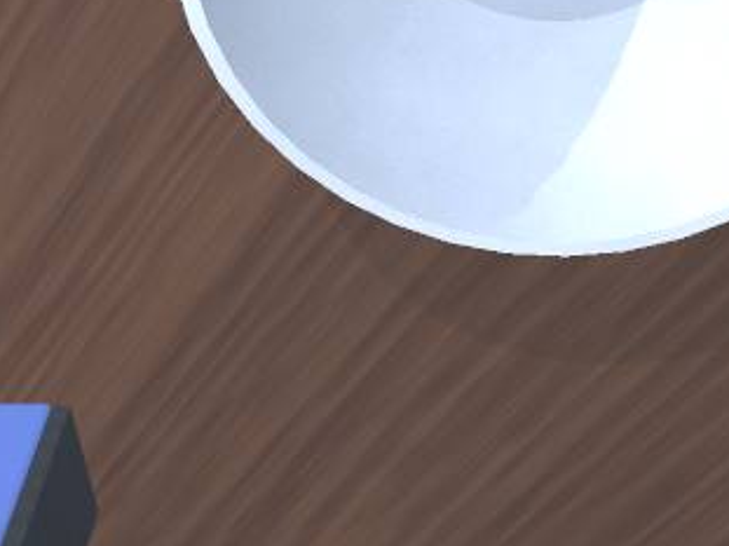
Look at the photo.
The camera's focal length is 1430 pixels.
Prompt: What is the depth value of the spot at pixel [477, 52]? A rough figure will do.
Response: I'd estimate 26 cm.

Prompt: Estimate how far from the lens the spot at pixel [390, 127] is. A rough figure will do.
Response: I'd estimate 26 cm.

Prompt: Given the spot at pixel [474, 415] and the spot at pixel [697, 165], return the one farther from the camera.
Response: The spot at pixel [474, 415] is farther.

